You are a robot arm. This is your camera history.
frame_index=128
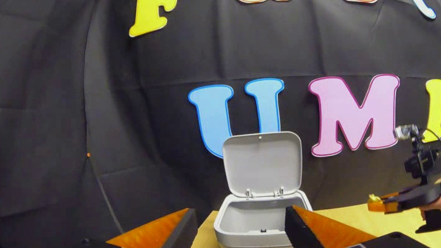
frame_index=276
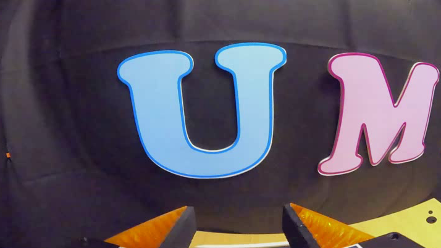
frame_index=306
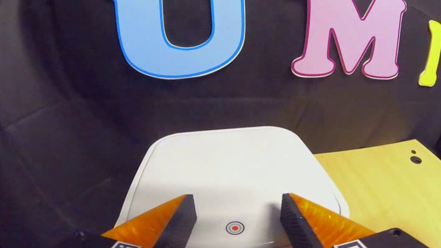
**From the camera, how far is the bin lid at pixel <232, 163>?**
22 centimeters from the camera.

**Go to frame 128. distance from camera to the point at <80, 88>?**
66 centimeters or so.

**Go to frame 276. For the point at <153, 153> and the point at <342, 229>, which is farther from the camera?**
Looks like the point at <153, 153>.

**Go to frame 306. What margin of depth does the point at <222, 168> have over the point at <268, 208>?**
Something like 6 centimeters.

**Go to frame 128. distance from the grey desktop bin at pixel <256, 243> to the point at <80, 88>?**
86 centimeters

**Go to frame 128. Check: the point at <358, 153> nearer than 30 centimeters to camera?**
No

